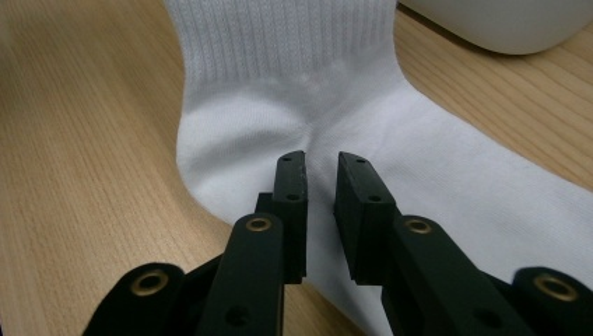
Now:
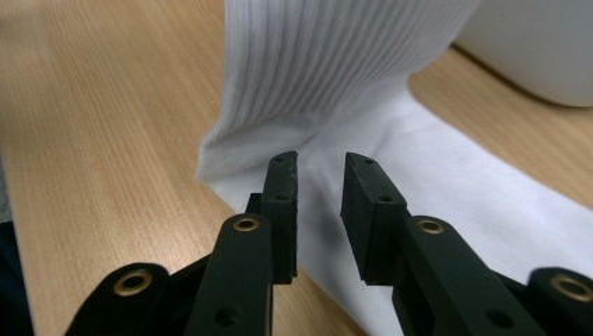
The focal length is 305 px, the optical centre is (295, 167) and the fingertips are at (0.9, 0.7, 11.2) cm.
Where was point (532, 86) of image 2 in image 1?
[474, 38]
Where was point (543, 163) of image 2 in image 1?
[487, 108]
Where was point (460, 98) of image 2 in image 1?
[409, 55]
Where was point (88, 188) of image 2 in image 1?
[58, 182]
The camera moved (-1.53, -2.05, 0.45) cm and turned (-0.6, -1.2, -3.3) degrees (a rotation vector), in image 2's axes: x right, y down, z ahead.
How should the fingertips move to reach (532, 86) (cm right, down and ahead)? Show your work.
In image 1: (474, 38)
Lens distortion: small
Corrected for the turn = (474, 38) rotated by (0.6, 1.2, 3.3) degrees = (491, 43)
Shift in y = 43 - 86 = -43 px
Pixels from centre = 43 - 167 = -124 px
Depth = (focal length · move down - pixels from centre · move ahead) / shift = (305 · (-2.05) - (-124) · 0.45) / (-43) = (-625.25 - (-55.8)) / (-43) = -569.45 / (-43) = 13.2 cm
Right of the camera = (x - centre x) · depth / focal length = (532 - 295) · 13.2 / 305 = 10.3 cm
Down from the camera = (y - centre y) · depth / focal length = (86 - 167) · 13.2 / 305 = -3.5 cm
From the fingertips = (right, down, depth) - fingertips = (10.3, -3.5, 13.2) - (0.9, 0.7, 11.2) = (9.4, -4.2, 2.0) cm
Between the fingers? no
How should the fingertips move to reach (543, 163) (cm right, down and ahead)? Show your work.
In image 1: (487, 108)
Lens distortion: small
Corrected for the turn = (487, 108) rotated by (0.6, 1.2, 3.3) degrees = (500, 115)
Shift in y = 115 - 163 = -48 px
Pixels from centre = 115 - 167 = -52 px
Depth = (focal length · move down - pixels from centre · move ahead) / shift = (305 · (-2.05) - (-52) · 0.45) / (-48) = (-625.25 - (-23.4)) / (-48) = -601.85 / (-48) = 12.5 cm
Right of the camera = (x - centre x) · depth / focal length = (543 - 295) · 12.5 / 305 = 10.2 cm
Down from the camera = (y - centre y) · depth / focal length = (163 - 167) · 12.5 / 305 = -0.2 cm
From the fingertips = (right, down, depth) - fingertips = (10.2, -0.2, 12.5) - (0.9, 0.7, 11.2) = (9.3, -0.9, 1.3) cm
Between the fingers? no
